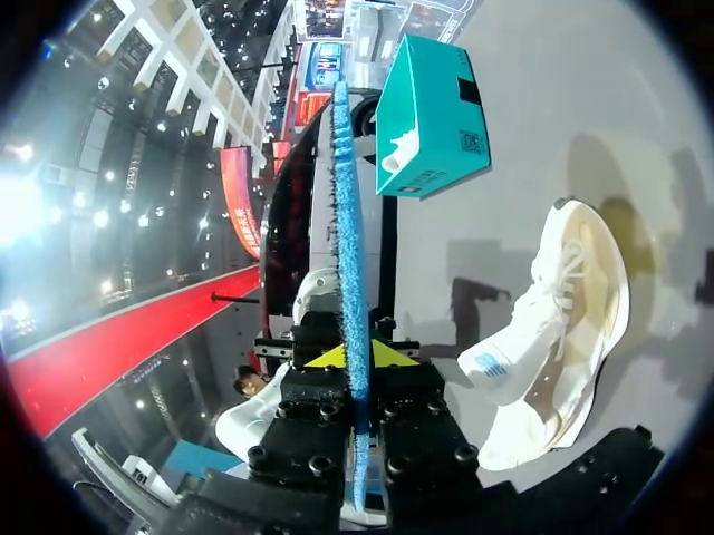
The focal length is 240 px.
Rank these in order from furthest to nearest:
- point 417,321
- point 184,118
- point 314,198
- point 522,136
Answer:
point 184,118
point 314,198
point 417,321
point 522,136

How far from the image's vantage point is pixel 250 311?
595.3cm

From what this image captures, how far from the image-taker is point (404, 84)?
0.50m

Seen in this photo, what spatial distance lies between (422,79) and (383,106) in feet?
1.03

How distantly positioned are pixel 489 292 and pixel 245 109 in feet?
25.55

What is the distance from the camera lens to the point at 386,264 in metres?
2.69

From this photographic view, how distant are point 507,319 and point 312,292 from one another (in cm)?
29.5

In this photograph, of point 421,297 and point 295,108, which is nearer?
point 421,297

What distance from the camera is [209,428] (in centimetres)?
425.7

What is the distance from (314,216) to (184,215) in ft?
13.51

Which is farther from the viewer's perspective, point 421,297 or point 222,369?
point 222,369

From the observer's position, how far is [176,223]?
13.616ft

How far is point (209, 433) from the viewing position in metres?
4.15

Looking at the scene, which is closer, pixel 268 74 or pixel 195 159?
pixel 195 159

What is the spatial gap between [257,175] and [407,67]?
6.18m

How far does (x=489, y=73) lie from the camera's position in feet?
0.95

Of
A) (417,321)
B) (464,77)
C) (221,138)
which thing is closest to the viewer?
(464,77)

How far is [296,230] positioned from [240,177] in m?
3.78

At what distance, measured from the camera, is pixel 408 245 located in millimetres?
835

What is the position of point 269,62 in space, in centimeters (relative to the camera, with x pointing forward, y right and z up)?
(527.3, -299.0, 624.6)

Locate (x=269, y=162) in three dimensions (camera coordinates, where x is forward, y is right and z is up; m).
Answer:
(5.685, -2.501, 2.547)

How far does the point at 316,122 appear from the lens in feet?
8.16

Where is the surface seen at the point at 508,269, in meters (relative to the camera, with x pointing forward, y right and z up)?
(0.319, 0.228, -0.020)
